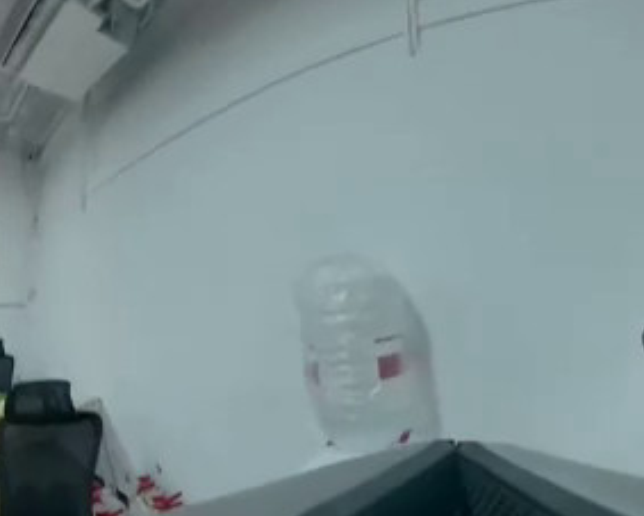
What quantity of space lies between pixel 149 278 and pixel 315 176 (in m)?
1.126

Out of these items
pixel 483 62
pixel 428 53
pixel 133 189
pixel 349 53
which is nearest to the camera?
pixel 483 62

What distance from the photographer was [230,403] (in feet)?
4.570

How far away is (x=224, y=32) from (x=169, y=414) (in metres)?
1.897

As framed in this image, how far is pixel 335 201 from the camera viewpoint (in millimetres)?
1140

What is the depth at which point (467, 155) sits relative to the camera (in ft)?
2.899

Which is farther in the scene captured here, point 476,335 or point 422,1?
point 422,1

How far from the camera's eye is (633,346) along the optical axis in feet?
1.910

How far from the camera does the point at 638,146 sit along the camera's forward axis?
0.601m

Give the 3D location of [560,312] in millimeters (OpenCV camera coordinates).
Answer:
(582, 139, 704)

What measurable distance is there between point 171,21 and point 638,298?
288.0cm

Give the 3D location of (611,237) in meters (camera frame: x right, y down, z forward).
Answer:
(0.692, -0.059, 0.638)

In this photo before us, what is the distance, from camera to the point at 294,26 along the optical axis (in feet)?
4.508

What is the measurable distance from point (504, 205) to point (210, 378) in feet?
4.366

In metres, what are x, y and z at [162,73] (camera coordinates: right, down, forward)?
(-1.012, -1.079, 2.021)

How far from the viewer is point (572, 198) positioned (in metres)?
0.703

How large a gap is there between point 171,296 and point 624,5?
2085mm

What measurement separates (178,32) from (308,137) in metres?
1.508

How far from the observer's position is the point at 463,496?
86mm

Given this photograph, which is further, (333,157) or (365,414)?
(333,157)

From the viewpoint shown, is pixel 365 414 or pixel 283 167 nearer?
pixel 365 414

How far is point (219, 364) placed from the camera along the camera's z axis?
56.64 inches

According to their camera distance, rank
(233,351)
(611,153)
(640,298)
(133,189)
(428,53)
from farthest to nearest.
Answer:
(133,189) > (233,351) > (428,53) > (611,153) > (640,298)
